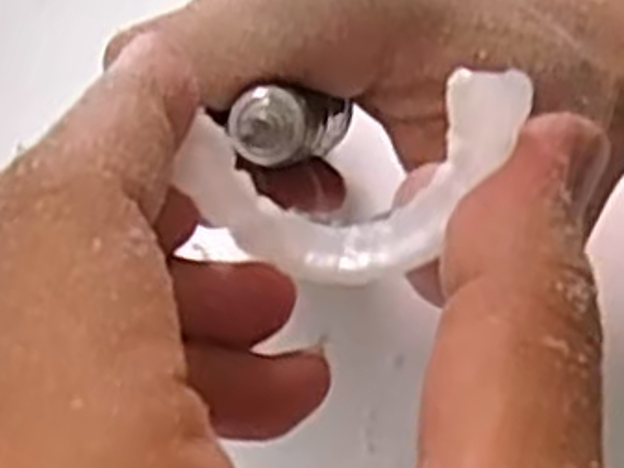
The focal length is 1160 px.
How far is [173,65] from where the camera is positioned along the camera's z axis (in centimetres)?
16.6

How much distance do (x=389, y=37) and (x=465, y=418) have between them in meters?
0.10

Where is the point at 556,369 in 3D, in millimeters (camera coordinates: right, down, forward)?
(30, 17, 151)

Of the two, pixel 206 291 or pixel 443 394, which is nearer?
pixel 443 394

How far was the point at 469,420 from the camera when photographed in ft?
0.48

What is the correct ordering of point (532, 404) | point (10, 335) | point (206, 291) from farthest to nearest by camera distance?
1. point (206, 291)
2. point (532, 404)
3. point (10, 335)

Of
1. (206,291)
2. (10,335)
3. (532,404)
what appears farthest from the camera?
(206,291)

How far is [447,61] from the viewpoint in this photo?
0.24m

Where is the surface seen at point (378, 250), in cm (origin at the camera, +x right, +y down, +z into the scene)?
(1.0, 0.2, 18.4)

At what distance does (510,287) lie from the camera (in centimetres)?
15.5

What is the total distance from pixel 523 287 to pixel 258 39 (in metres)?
0.09

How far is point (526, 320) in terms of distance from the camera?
0.502 ft

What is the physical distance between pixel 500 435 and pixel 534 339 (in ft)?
0.04

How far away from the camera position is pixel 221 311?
0.599 ft

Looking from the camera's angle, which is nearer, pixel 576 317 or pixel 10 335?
pixel 10 335

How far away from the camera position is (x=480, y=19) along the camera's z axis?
0.24 m

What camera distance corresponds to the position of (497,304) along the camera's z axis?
0.15 metres

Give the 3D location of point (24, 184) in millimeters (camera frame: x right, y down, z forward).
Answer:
(-33, -6, 133)

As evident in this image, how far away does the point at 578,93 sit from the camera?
246mm

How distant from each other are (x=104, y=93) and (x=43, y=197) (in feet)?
0.09

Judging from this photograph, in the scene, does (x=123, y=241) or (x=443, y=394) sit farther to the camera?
(x=443, y=394)

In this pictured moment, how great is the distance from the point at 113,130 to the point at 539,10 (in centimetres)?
13.9
